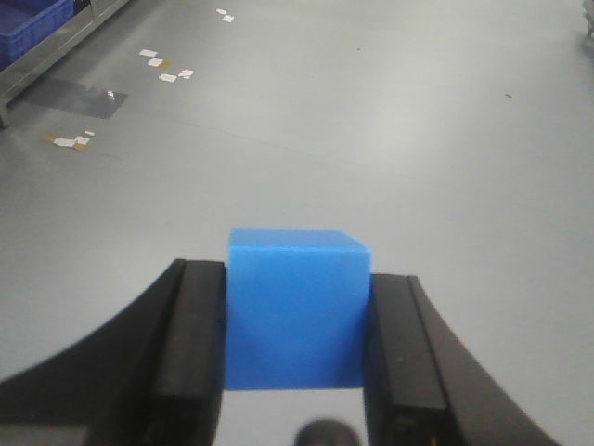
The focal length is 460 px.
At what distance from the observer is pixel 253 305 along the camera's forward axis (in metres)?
0.11

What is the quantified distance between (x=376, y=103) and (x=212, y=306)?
1.85 metres

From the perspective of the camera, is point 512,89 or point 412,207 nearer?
point 412,207

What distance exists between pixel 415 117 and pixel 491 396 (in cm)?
186.6

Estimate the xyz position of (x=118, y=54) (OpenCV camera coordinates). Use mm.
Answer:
(-694, -611, 1924)

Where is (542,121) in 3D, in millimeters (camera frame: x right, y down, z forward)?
(1073, -336, 1942)

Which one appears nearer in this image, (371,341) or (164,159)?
(371,341)

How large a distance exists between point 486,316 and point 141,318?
4.345ft

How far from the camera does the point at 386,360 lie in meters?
0.09

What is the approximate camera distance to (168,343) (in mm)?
87

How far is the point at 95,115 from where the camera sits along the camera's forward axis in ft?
5.37

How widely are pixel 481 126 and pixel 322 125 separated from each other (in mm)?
651

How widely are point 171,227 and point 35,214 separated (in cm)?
37.4

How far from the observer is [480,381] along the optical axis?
8.1 cm

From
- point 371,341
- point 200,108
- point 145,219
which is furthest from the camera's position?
point 200,108

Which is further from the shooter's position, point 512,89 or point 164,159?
point 512,89

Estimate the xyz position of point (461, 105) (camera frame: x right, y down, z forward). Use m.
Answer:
(0.738, -0.404, 1.945)

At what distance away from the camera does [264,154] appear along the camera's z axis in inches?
62.09

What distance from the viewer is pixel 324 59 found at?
2.05 metres

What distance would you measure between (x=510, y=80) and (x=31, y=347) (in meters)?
2.14

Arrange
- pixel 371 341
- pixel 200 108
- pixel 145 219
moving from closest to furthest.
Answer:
pixel 371 341 < pixel 145 219 < pixel 200 108

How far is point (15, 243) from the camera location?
1225 millimetres

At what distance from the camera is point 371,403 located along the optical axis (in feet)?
0.32
